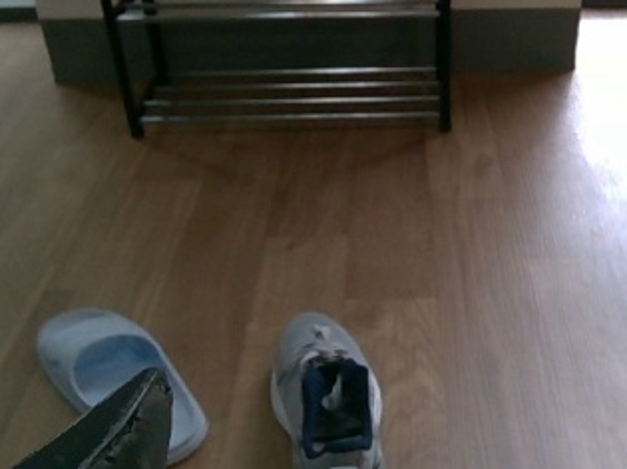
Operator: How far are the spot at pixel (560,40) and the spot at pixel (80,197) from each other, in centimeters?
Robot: 87.3 cm
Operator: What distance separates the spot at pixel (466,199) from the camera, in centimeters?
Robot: 109.3 cm
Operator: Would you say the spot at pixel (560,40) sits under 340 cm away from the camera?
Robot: yes
